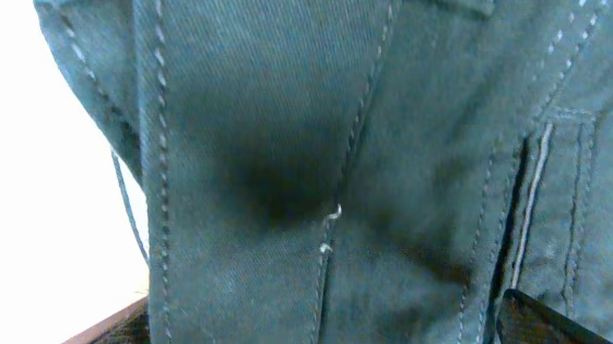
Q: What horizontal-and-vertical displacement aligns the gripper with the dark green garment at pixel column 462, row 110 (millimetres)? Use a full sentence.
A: Aiming the tool tip at the dark green garment at pixel column 462, row 110 without moving forward requires 34 mm right and 48 mm up.
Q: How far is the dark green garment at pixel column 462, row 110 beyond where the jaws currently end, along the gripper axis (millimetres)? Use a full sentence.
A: The forward distance from the fingertips along the gripper's axis to the dark green garment at pixel column 462, row 110 is 22 mm.
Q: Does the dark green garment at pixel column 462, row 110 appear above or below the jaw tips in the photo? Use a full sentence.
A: In the photo, the dark green garment at pixel column 462, row 110 is above the jaw tips.
